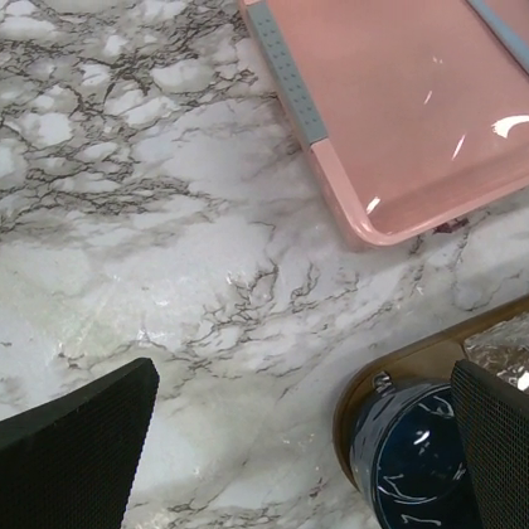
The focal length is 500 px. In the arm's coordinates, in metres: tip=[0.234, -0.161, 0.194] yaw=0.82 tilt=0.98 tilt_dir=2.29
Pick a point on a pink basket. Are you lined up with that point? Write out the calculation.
Pink basket: at (353, 214)
Where the gripper would land if lowered vertically: (273, 363)
Gap right in the image ~ 0.035 m
Gap up in the image ~ 0.077 m
Image right, in the arm's axes = (cos(yaw), sin(yaw)) = (cos(0.82), sin(0.82)) = (0.682, 0.731)
Image up, in the arm's axes = (-sin(yaw), cos(yaw)) = (-0.731, 0.682)
Move = gap right * image right + gap up * image up = 0.035 * (0.682, 0.731) + 0.077 * (-0.731, 0.682) = (-0.032, 0.078) m
New position = tip + move = (0.234, -0.161) + (-0.032, 0.078) = (0.202, -0.083) m
Distance to move = sqrt((-0.032)**2 + 0.078**2) = 0.084 m
Lined up (within 0.02 m)? 0.084 >= 0.02, so no
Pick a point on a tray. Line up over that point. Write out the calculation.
Tray: at (428, 357)
Where the gripper would land if lowered vertically: (273, 363)
Gap right in the image ~ 0.096 m
Gap up in the image ~ 0.004 m
Image right, in the arm's axes = (cos(yaw), sin(yaw)) = (cos(0.82), sin(0.82)) = (0.682, 0.731)
Image up, in the arm's axes = (-sin(yaw), cos(yaw)) = (-0.731, 0.682)
Move = gap right * image right + gap up * image up = 0.096 * (0.682, 0.731) + 0.004 * (-0.731, 0.682) = (0.063, 0.073) m
New position = tip + move = (0.234, -0.161) + (0.063, 0.073) = (0.297, -0.088) m
Distance to move = sqrt(0.063**2 + 0.073**2) = 0.096 m
Already lined up (within 0.02 m)? 0.096 >= 0.02, so no
